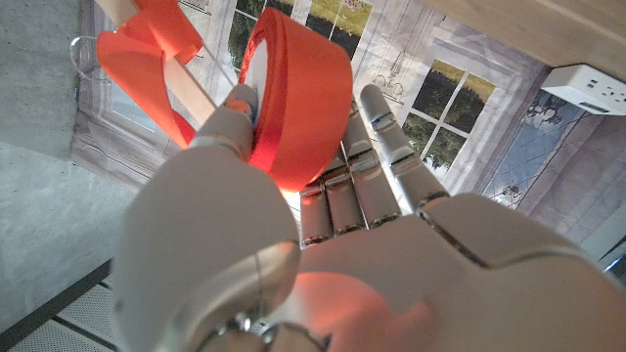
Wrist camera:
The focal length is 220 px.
Checking: how far is the ribbon roll seen at (297, 103) from my camera right now, in metres?

0.092

Checking: how far is the spot at (156, 18) from my camera right now, in metres?

0.222

Checking: how far is the spot at (464, 69) from my camera right now, in metres?

0.545

Checking: how far is the spot at (74, 42) from my camera right now, in metres?

0.722

Checking: how far is the spot at (284, 174) from my camera right now, in metres?

0.106

